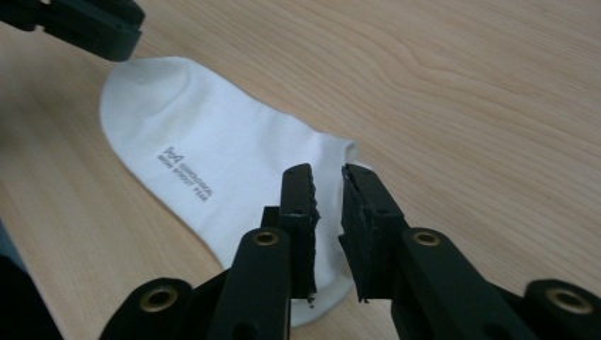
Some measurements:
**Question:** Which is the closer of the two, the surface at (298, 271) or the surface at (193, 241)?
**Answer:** The surface at (298, 271).

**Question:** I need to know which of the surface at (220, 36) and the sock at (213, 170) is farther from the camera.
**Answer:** The surface at (220, 36).

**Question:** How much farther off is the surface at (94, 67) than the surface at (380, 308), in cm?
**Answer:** Roughly 10.0 cm.

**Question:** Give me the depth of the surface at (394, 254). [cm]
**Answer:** Roughly 7.3 cm.

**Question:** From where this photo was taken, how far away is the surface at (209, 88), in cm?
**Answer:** Roughly 20.1 cm.

